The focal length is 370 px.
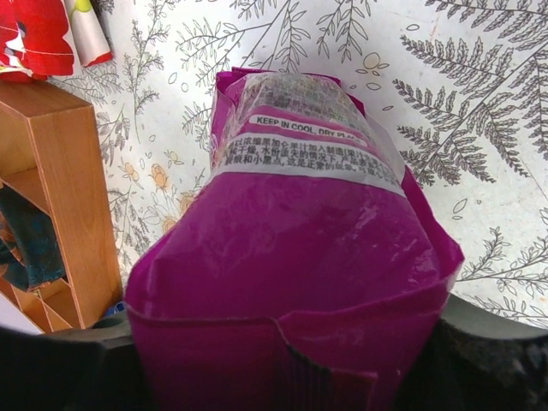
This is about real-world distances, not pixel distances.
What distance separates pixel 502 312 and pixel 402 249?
0.141 metres

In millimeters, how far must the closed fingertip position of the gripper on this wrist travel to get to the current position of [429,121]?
81

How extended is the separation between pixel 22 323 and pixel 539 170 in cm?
68.4

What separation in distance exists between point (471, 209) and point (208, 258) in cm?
13.9

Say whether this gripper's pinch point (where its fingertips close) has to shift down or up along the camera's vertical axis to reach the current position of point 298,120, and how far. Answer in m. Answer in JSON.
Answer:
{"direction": "up", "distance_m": 0.042}

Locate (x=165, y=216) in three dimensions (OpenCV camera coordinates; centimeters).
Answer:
(-8.8, 0.9, 31.4)

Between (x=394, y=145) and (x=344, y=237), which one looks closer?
(x=344, y=237)

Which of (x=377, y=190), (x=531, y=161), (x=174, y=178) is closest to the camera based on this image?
(x=377, y=190)

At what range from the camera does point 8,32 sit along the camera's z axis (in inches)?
10.88

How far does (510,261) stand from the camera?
0.524 feet

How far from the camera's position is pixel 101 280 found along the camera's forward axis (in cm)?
39.5

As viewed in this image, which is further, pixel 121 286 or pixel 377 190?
pixel 121 286

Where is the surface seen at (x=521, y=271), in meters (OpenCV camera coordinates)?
(0.113, 0.030, 0.159)

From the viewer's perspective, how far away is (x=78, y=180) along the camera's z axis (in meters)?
0.329

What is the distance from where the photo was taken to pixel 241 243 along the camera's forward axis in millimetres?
69

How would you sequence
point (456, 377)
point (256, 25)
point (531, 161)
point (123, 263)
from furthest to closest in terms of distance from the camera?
point (123, 263) → point (256, 25) → point (531, 161) → point (456, 377)

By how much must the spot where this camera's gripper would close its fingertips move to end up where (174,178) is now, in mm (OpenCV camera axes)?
(-87, -40, 139)

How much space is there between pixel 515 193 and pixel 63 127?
1.015ft

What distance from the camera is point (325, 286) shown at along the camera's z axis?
0.068 meters

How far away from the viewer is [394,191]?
0.260 ft

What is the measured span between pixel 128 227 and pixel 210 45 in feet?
0.686

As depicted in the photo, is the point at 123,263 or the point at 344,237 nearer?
the point at 344,237

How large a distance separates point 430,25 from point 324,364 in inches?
5.47

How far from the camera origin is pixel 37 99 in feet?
1.004

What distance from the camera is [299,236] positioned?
70mm

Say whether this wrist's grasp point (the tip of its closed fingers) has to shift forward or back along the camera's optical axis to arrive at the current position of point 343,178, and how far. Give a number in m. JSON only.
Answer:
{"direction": "back", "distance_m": 0.070}

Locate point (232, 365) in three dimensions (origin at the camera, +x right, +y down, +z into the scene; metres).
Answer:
(-0.007, 0.028, 0.066)
